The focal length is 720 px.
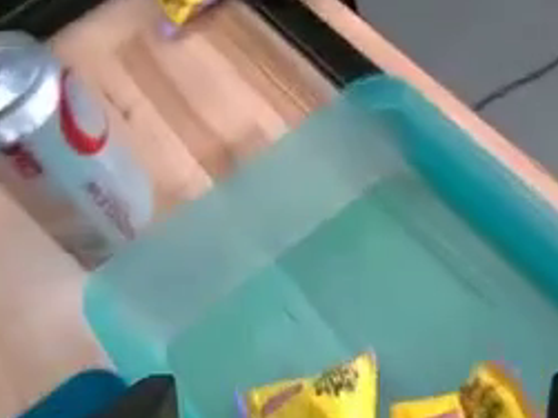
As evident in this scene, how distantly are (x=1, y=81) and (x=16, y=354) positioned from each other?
15.6 centimetres

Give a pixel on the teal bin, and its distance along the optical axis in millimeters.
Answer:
(472, 281), 355 millimeters

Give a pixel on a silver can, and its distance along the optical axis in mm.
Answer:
(36, 143), 345 mm

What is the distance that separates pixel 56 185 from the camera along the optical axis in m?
0.366

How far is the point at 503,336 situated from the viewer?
1.102 feet

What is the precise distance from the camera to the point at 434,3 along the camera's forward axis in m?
1.692

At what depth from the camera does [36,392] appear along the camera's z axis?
1.276 feet

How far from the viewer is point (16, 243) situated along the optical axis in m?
0.453

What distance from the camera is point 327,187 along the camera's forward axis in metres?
0.388

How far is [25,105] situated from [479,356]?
23.9cm

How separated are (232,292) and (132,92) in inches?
7.14

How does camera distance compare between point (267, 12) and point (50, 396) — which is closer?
point (50, 396)

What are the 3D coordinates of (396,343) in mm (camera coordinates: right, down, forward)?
(58, 66, 349)

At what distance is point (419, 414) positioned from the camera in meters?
0.301

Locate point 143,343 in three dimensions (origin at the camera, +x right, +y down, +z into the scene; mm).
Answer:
(-69, 69, 364)

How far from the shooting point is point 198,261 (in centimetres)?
36.6

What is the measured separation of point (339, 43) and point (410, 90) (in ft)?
0.373

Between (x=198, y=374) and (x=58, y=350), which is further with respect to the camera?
(x=58, y=350)

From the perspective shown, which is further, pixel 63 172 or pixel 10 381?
pixel 10 381
